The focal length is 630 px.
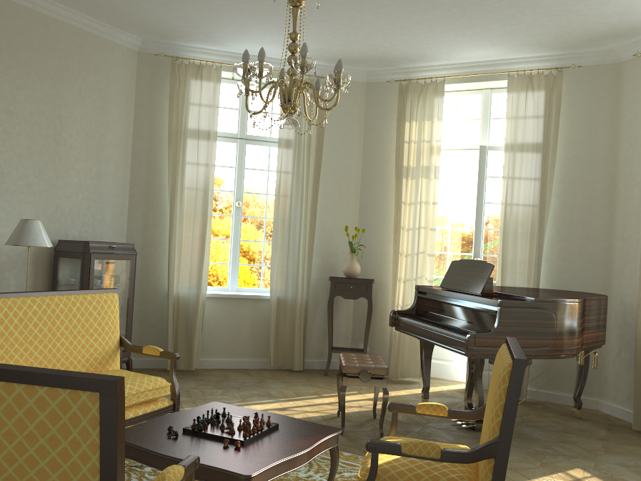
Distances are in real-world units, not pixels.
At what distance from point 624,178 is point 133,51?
5279 mm

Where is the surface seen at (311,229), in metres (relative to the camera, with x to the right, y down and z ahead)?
(-0.11, -0.13, 7.42)

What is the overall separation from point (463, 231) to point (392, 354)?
1.65 meters

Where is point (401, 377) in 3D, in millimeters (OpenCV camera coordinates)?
(931, 1568, 7235)

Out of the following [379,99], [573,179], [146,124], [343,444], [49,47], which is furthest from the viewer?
[379,99]

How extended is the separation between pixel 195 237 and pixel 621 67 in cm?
474

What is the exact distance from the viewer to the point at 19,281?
5858 millimetres

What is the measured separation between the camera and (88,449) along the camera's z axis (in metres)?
1.75

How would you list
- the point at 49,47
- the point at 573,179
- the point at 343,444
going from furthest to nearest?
the point at 573,179 → the point at 49,47 → the point at 343,444

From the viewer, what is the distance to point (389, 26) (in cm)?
603

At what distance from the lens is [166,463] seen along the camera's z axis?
2.86 m

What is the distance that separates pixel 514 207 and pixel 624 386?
79.8 inches

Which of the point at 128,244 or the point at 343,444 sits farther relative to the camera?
the point at 128,244

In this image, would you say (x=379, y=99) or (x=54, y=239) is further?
(x=379, y=99)

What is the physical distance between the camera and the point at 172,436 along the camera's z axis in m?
3.13

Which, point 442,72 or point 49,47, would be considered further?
point 442,72

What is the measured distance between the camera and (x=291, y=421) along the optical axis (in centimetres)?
352

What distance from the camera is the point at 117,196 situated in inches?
269

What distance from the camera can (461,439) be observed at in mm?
5047

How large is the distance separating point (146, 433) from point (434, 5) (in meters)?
4.20

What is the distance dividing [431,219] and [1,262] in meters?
4.36

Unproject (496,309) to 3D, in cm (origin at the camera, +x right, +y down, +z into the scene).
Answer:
(133, 52, 479)

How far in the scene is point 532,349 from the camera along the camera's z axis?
471cm
